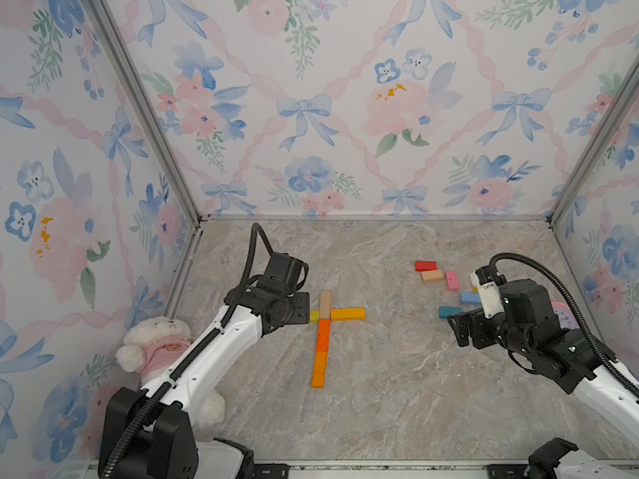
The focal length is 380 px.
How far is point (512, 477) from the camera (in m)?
0.760
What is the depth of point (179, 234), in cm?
118.7
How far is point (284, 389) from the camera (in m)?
0.879
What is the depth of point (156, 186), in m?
1.043
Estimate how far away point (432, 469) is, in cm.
78.5
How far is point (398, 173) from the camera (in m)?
1.131
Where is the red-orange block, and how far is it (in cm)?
(323, 333), 96.7 cm
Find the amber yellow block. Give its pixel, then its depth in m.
(336, 315), 0.989 m
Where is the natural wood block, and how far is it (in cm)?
(325, 300), 101.7 cm
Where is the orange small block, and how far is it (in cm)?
(319, 374), 89.6 cm
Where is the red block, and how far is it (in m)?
(420, 265), 1.113 m
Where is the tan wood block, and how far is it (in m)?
(428, 275), 1.072 m
